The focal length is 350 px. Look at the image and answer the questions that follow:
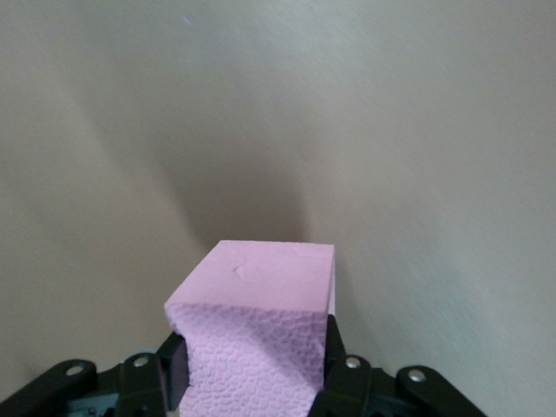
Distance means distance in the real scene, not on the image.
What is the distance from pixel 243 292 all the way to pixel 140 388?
4.8cm

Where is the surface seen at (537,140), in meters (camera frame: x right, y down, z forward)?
(0.145, -0.038, 0.190)

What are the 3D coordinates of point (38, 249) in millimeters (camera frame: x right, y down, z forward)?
(-180, 31, 259)

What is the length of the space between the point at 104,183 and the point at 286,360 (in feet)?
0.600

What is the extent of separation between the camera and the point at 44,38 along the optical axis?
22.2 centimetres

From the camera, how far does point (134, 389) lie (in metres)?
0.094

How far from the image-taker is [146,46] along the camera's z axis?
21.3cm

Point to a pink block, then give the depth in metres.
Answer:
(257, 329), 0.121 metres

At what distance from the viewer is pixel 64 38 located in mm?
219

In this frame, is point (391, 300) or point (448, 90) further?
point (391, 300)

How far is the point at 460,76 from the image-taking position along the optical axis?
18.9 cm

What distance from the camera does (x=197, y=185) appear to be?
8.95 inches

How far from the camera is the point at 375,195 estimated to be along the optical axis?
0.211 meters

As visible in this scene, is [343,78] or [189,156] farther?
[189,156]

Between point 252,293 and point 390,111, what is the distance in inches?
5.31

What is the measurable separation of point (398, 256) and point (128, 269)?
18.8cm

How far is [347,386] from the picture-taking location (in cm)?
10.0

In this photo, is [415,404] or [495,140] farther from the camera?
[495,140]
